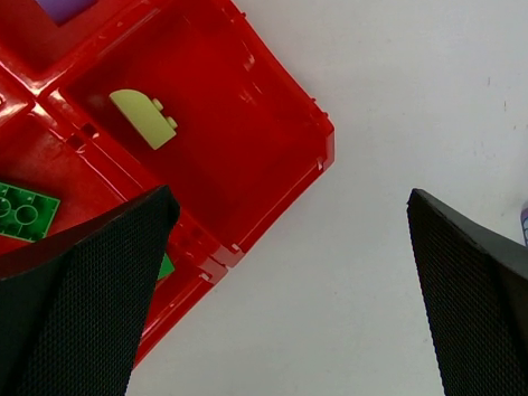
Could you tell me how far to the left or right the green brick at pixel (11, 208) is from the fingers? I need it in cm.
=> Just about 18.5 cm left.
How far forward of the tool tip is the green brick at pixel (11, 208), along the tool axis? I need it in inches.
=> Still 2.4 in.
